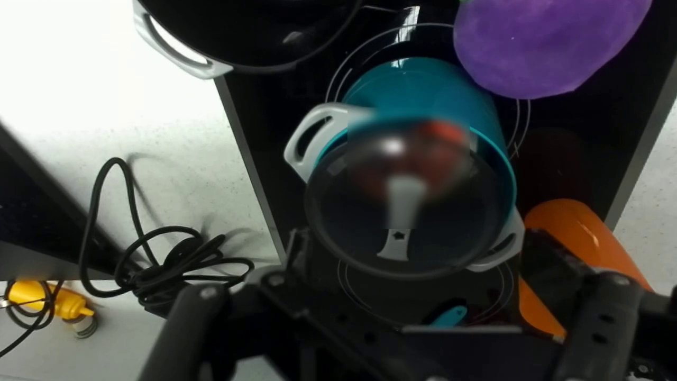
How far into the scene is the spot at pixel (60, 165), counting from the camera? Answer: About 392 millimetres.
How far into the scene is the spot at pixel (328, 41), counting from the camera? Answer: About 171 millimetres.
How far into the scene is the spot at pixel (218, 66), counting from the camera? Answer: About 193 millimetres.
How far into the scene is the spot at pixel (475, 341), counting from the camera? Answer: About 92 millimetres.
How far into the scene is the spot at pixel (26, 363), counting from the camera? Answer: About 603 millimetres.
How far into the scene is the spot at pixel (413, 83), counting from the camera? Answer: About 206 millimetres.
